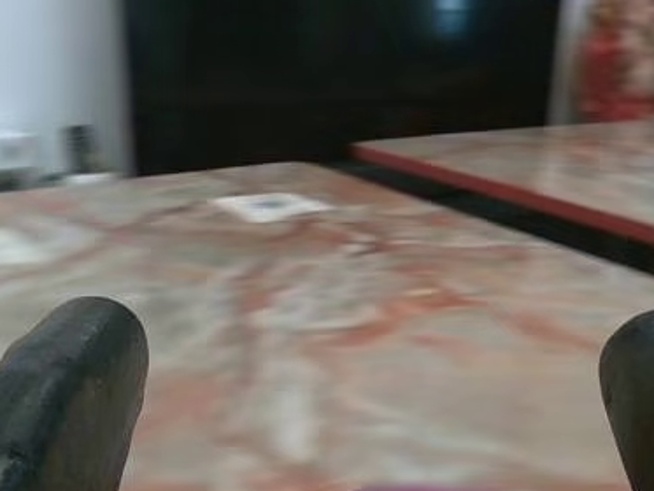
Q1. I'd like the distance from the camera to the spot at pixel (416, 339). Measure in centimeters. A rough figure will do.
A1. The camera is 44cm from the spot at pixel (416, 339).

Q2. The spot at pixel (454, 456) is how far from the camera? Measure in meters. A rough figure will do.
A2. Roughly 0.32m from the viewpoint.

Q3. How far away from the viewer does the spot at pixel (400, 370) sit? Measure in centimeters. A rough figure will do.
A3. It's roughly 40cm from the lens.

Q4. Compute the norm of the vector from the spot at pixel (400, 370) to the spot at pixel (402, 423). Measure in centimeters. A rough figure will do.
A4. Best guess: 6cm.

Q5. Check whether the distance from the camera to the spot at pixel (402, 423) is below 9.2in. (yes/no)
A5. no

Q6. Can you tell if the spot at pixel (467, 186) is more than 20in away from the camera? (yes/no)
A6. yes

